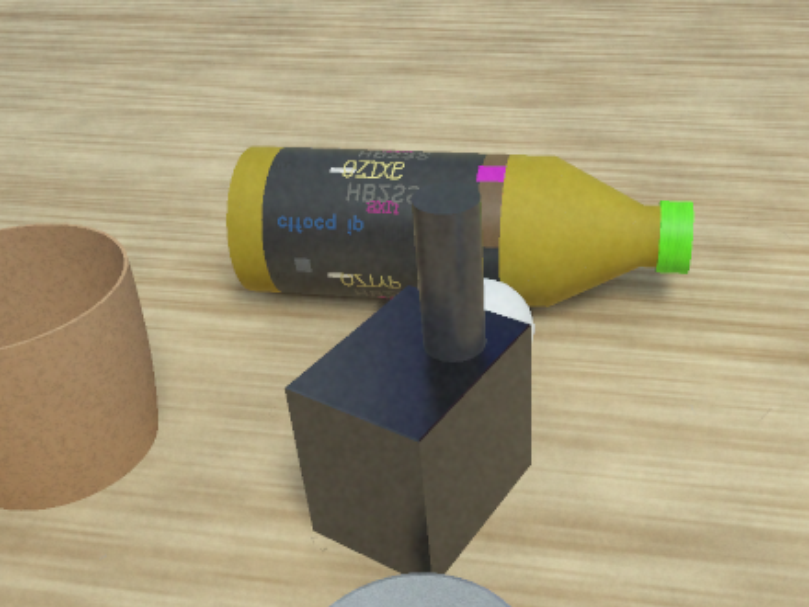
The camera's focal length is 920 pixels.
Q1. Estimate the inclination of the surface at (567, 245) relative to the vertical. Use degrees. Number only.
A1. 17

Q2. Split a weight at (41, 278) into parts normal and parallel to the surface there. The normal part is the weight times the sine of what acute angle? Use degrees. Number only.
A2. 3

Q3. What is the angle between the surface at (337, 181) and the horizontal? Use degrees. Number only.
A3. 28

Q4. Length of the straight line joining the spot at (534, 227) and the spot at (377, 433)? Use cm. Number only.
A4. 13.6

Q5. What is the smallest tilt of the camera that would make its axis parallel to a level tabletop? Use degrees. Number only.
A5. 34

